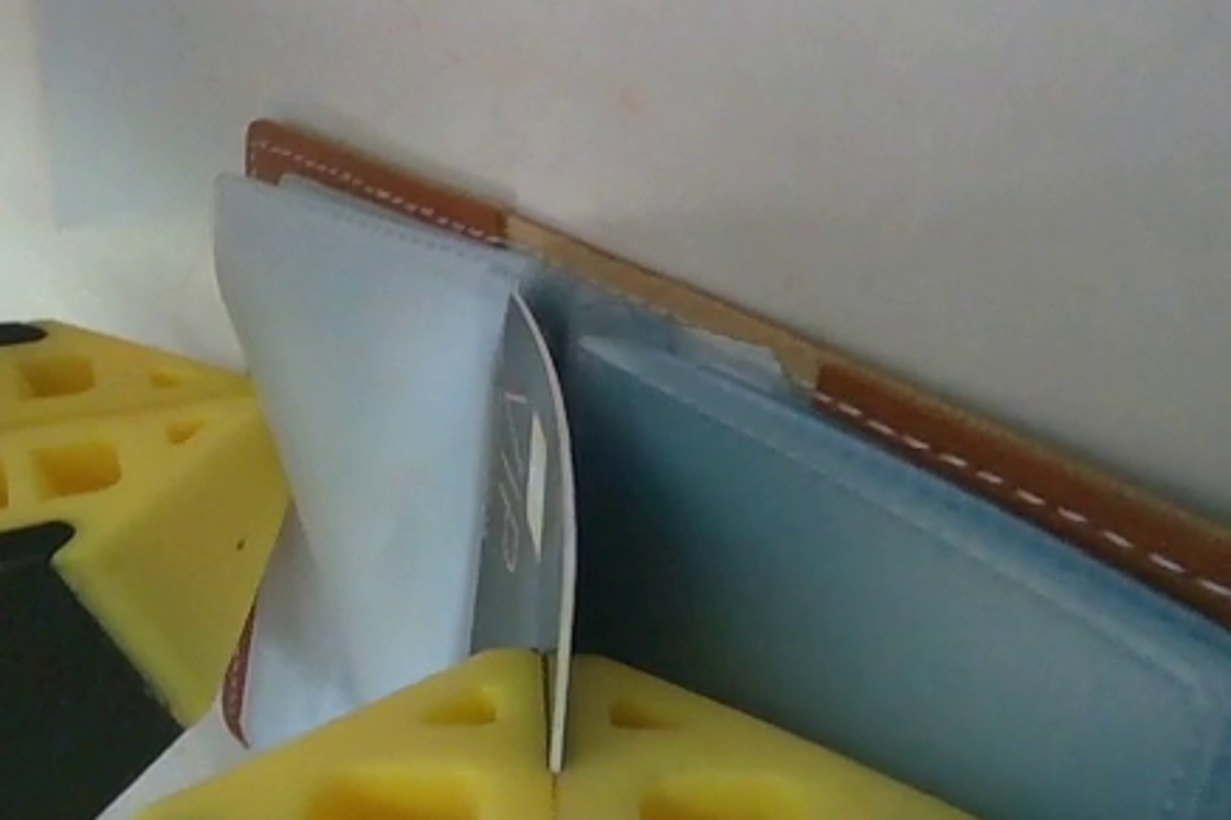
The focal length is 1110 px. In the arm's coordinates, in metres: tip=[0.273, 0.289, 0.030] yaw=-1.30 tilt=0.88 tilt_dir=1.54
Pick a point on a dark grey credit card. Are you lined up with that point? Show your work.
Dark grey credit card: at (536, 486)
Where the gripper would land if it went straight down: (689, 644)
Error right in the picture: about -0.018 m
Error up in the picture: about 0.011 m
Picture right, in the arm's axes = (cos(yaw), sin(yaw)) = (cos(-1.30), sin(-1.30)) = (0.267, -0.964)
Picture up, in the arm's axes = (-sin(yaw), cos(yaw)) = (0.964, 0.267)
Move = error right * picture right + error up * picture up = -0.018 * (0.267, -0.964) + 0.011 * (0.964, 0.267) = (0.006, 0.020) m
New position = tip + move = (0.273, 0.289) + (0.006, 0.020) = (0.279, 0.309) m
Distance to move = sqrt(0.006^2 + 0.020^2) = 0.021 m
Lined up (within 0.02 m)? 0.021 >= 0.02, so no
